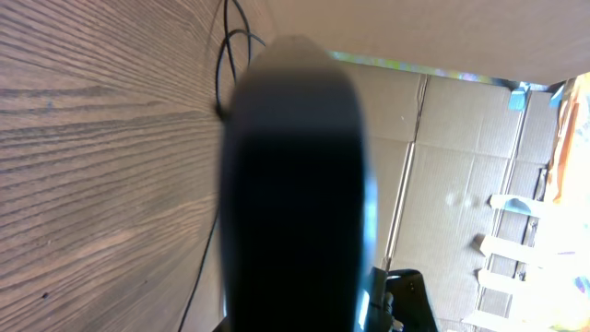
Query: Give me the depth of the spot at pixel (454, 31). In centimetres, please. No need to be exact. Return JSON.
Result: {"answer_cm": 63}
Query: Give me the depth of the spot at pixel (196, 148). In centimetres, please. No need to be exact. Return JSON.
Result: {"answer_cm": 40}
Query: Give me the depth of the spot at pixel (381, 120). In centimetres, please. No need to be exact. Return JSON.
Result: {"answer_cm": 96}
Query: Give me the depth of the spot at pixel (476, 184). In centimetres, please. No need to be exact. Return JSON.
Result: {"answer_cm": 94}
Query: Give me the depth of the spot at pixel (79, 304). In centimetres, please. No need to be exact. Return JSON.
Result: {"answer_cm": 23}
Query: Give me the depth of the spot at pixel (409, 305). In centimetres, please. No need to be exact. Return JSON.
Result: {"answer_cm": 26}
